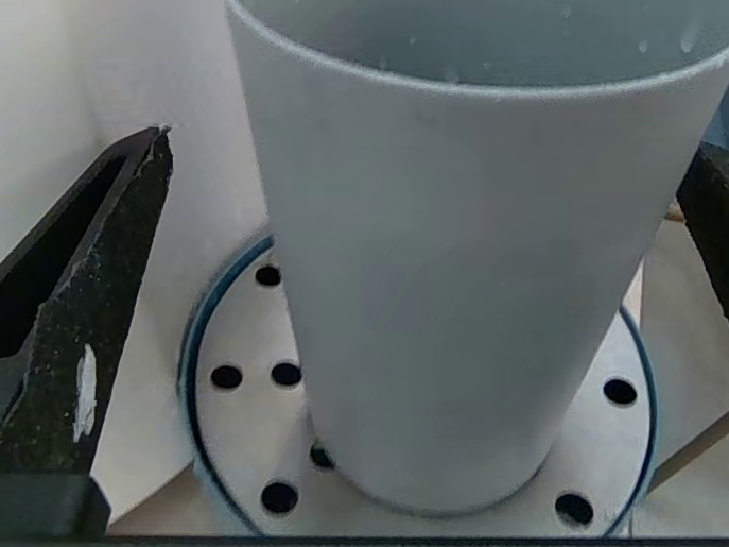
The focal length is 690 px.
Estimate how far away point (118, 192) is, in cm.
10.5
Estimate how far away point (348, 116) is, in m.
0.08
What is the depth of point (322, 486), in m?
0.15
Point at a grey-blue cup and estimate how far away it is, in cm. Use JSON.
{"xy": [495, 33], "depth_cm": 14.1}
